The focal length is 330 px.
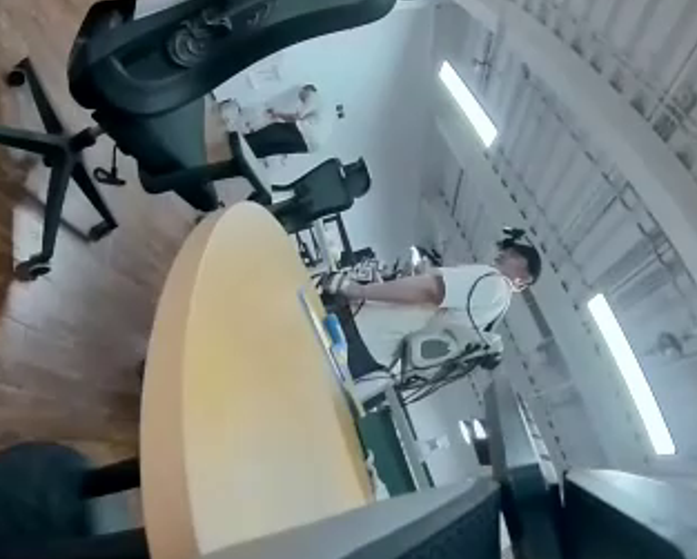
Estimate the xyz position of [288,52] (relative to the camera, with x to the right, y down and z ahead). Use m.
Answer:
(-0.680, -2.357, 3.239)

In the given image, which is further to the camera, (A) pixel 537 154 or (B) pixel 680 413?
(A) pixel 537 154

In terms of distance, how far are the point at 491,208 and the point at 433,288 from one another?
304.7 centimetres

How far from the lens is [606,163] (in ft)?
6.825

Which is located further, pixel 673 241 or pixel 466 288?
pixel 673 241

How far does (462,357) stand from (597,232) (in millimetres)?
2245

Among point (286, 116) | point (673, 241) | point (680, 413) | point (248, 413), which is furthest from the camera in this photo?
point (286, 116)

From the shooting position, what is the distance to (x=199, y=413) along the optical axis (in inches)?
5.96

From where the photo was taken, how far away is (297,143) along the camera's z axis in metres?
3.548

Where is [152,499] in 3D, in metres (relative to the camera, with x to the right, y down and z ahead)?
(-0.084, 0.087, 0.115)

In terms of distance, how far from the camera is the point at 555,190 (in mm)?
2810

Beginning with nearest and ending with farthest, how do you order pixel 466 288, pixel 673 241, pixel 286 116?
pixel 466 288 → pixel 673 241 → pixel 286 116

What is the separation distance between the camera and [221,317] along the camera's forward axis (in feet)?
0.728

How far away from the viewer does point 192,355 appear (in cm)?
16.6

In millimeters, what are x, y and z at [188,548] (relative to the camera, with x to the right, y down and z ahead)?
(-67, 101, 103)

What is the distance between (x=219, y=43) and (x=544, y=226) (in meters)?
3.415

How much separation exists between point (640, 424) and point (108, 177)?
4.010 metres

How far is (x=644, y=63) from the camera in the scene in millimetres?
1452

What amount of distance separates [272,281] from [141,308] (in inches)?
44.93

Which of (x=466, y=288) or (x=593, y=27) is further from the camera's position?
(x=593, y=27)

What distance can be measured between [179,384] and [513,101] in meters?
3.827

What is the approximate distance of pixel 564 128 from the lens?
7.983 ft

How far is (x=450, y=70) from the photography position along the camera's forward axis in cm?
295.9
